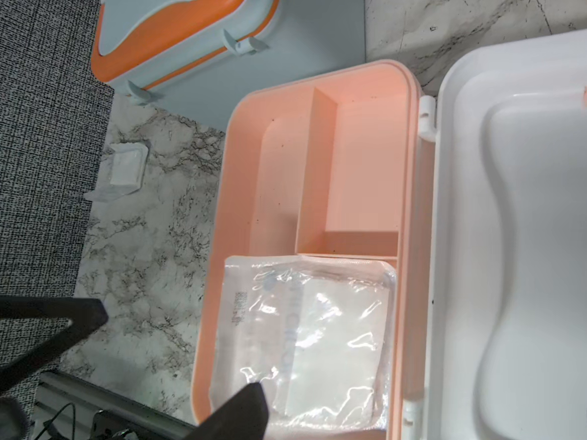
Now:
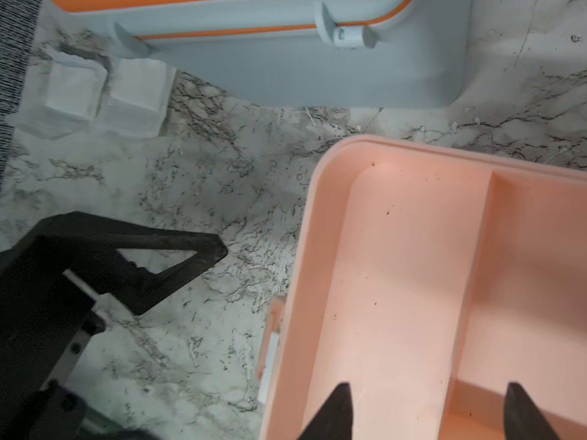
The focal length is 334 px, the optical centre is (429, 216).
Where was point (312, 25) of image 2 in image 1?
[224, 46]
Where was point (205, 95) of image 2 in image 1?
[208, 143]
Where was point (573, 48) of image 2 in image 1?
[432, 34]
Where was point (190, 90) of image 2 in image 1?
[199, 144]
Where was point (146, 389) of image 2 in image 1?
[176, 372]
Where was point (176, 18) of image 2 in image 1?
[156, 65]
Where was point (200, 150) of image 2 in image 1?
[206, 182]
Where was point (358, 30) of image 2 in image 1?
[247, 39]
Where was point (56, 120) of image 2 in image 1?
[116, 192]
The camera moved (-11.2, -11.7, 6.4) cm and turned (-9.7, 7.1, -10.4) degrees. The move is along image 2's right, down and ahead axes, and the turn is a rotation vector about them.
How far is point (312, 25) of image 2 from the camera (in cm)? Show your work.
Same point in image 1: (224, 46)
Lens distortion: small, but non-square pixels can throw off triangulation
Depth by eye ≈ 16.1 cm
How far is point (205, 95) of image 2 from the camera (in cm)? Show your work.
Same point in image 1: (208, 143)
Lens distortion: small, but non-square pixels can throw off triangulation
Depth by eye ≈ 35.3 cm
